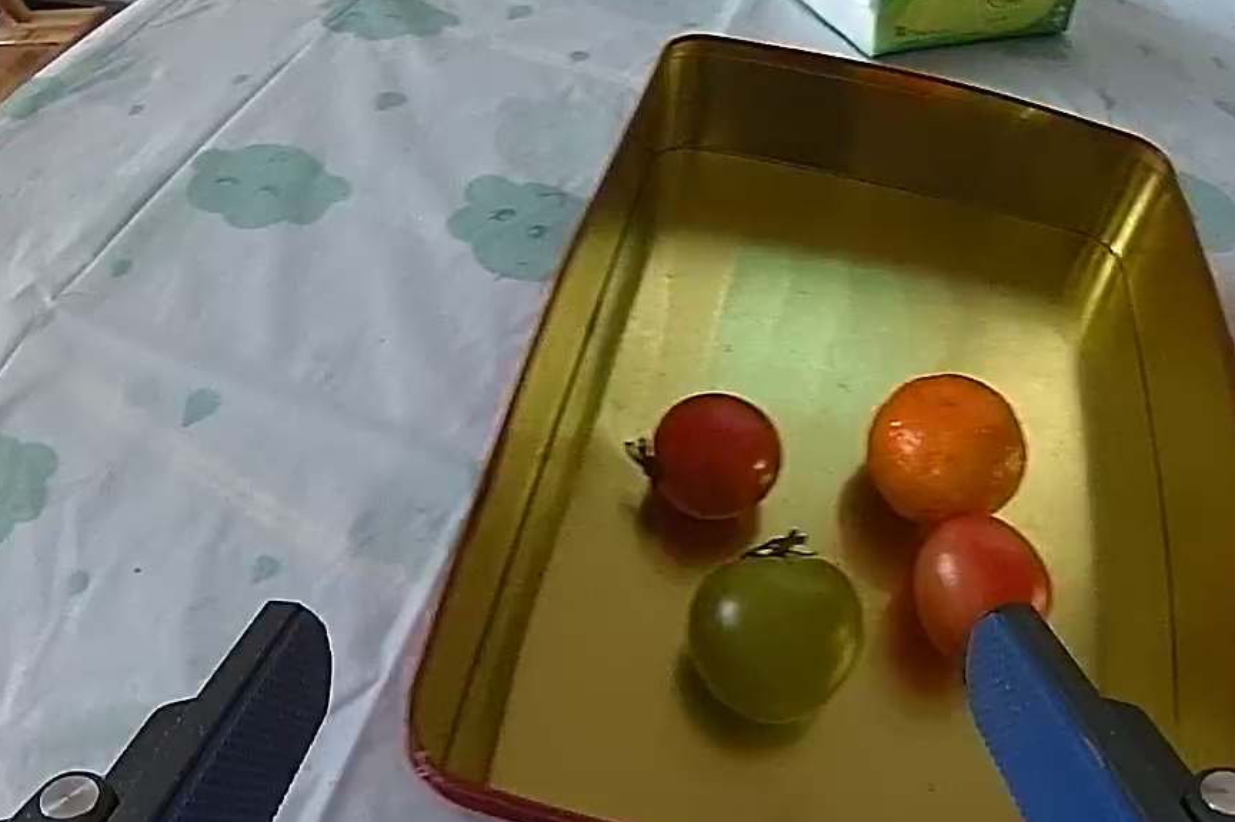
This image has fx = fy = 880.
Q: What depth does the camera see the red tomato seen at <975, 562> at? Answer in a sentence.
A: The z-distance from the camera to the red tomato seen at <975, 562> is 18.3 cm.
Q: Can I get the width of the green tomato seen at <777, 614>? Answer in a sentence.
A: A grasp on the green tomato seen at <777, 614> requires a jaw opening of about 3.7 cm.
Q: Work out how far the green tomato seen at <777, 614> is from the camera's viewpoint. Answer in a sentence.
A: The depth of the green tomato seen at <777, 614> is 17.1 cm.
